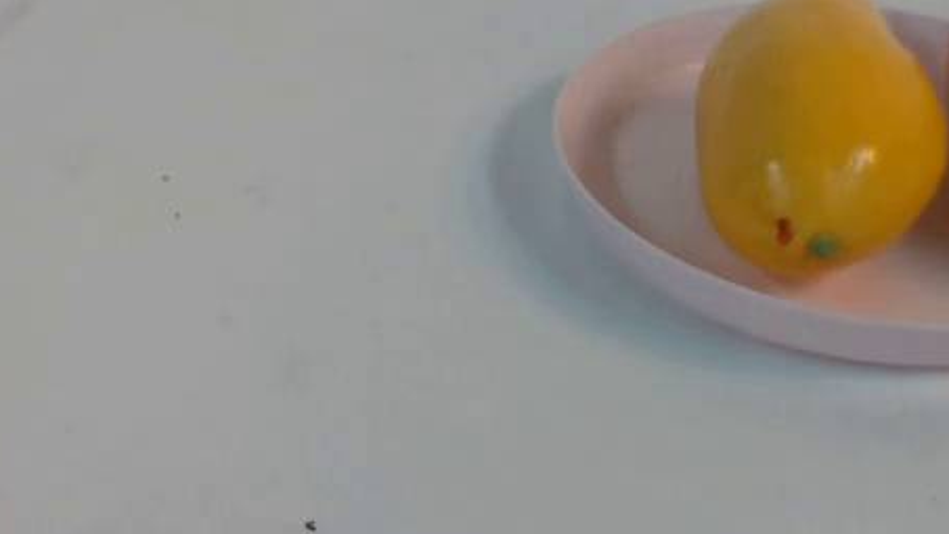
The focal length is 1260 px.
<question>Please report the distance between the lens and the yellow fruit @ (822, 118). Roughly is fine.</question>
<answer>I'd estimate 31 centimeters.</answer>
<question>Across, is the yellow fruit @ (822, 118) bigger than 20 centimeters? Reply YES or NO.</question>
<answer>NO</answer>
